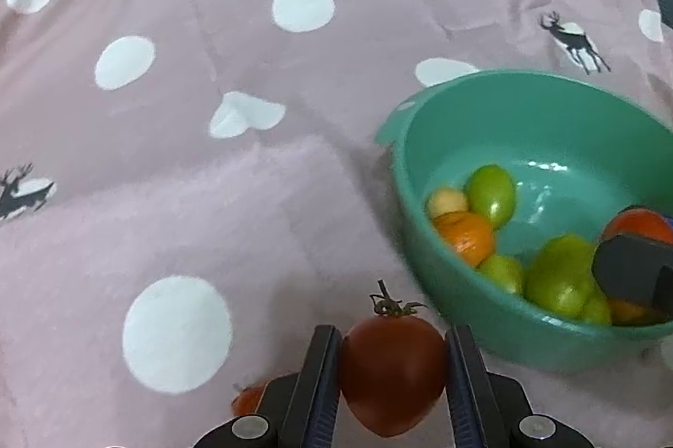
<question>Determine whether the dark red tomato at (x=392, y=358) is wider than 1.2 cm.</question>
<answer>yes</answer>
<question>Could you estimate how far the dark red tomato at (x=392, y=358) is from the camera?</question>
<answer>10.6 cm</answer>
